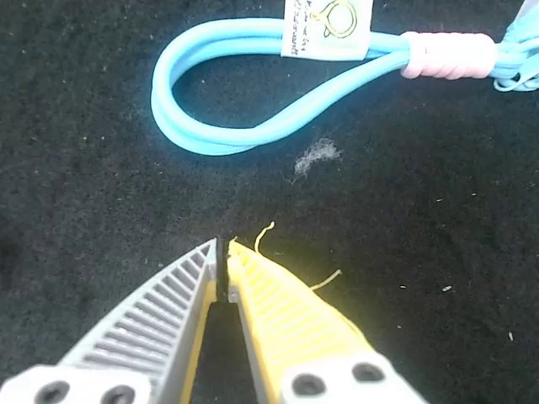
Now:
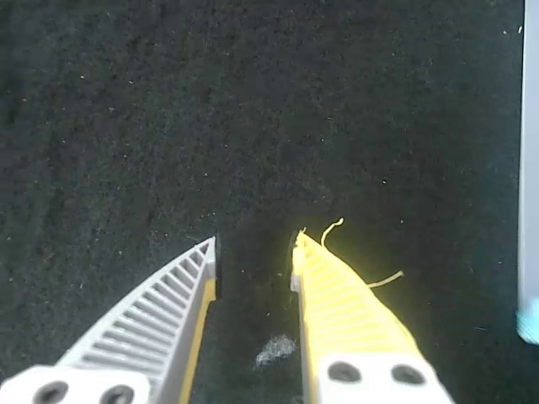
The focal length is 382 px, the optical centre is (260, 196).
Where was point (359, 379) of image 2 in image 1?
on the gripper
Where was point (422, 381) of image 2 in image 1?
on the gripper
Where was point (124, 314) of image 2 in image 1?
on the gripper
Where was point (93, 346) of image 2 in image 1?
on the gripper
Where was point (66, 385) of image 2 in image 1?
on the gripper
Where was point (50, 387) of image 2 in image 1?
on the gripper
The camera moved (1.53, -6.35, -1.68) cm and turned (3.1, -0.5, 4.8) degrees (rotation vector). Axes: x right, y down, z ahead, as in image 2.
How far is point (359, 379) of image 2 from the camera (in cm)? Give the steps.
Same point in image 1: it moves with the camera, so can't triangulate
Depth ≈ 7.2 cm
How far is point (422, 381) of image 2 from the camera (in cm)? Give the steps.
Same point in image 1: it moves with the camera, so can't triangulate
Depth ≈ 7.1 cm
